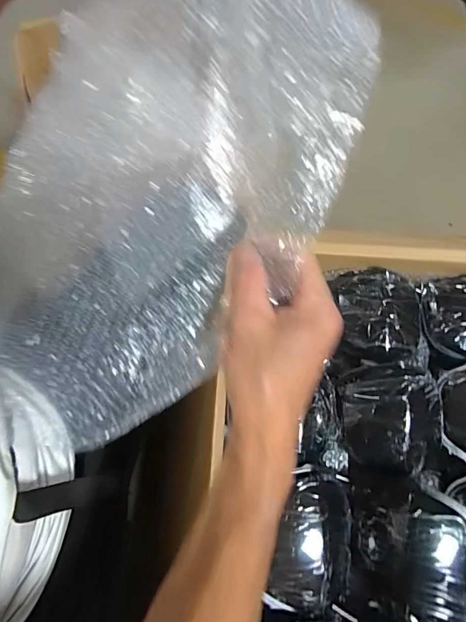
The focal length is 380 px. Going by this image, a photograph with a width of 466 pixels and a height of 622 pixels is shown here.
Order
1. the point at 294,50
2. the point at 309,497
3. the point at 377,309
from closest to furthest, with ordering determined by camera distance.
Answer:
the point at 294,50, the point at 309,497, the point at 377,309

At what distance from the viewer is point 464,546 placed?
40.6 centimetres

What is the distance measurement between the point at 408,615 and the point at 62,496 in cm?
34.2

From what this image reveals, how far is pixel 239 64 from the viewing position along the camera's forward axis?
25.6 cm

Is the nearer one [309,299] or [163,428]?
[309,299]

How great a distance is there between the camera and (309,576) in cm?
41.2

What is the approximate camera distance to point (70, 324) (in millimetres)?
307

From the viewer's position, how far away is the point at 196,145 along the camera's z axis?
28.6cm

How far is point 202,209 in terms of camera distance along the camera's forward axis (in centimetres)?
29.7

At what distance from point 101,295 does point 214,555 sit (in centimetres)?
19.0

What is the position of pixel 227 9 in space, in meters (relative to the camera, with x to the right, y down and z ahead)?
(-0.004, -0.215, 0.244)

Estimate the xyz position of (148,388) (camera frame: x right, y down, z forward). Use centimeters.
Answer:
(-6.6, 5.6, 30.8)

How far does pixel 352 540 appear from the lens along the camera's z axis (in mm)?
457

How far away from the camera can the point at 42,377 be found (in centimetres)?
30.8

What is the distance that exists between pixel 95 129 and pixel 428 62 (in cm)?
177.9

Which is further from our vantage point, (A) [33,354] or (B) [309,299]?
(A) [33,354]

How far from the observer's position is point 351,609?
1.469ft

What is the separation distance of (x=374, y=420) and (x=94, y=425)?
1.025ft

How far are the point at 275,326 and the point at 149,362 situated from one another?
0.108 m

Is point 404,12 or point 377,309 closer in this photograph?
point 377,309

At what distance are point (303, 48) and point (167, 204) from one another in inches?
5.93

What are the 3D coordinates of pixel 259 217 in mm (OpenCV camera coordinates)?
(19, -72, 280)

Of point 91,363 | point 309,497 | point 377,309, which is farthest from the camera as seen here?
point 377,309
